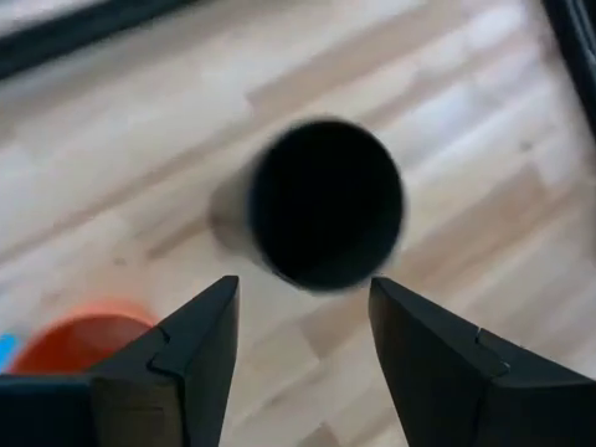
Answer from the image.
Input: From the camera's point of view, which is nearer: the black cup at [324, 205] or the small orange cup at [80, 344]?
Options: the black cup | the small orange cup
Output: the small orange cup
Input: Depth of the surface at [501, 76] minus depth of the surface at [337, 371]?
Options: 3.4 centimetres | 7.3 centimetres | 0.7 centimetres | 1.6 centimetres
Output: 7.3 centimetres
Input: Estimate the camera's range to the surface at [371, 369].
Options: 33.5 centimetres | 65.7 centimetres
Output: 33.5 centimetres
